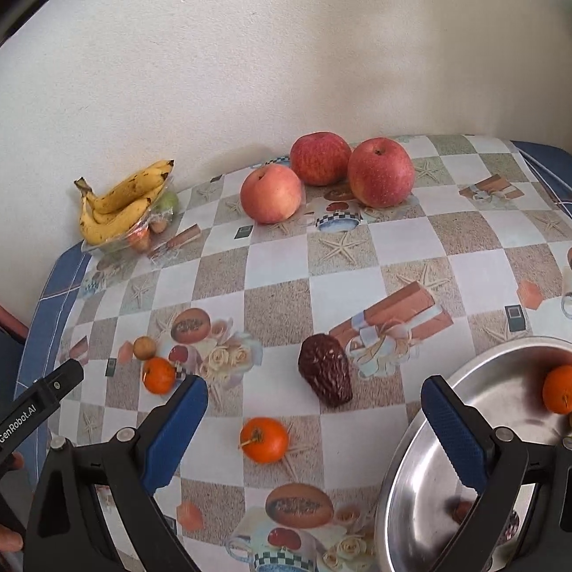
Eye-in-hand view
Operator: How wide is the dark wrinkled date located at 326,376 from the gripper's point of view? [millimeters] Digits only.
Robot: 35
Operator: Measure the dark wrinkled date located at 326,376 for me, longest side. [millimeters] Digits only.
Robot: 57
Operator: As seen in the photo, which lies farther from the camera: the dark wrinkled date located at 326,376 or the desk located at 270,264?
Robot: desk
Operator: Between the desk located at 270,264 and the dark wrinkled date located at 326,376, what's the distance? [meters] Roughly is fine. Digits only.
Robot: 0.14
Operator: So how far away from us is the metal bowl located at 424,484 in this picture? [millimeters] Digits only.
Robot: 154
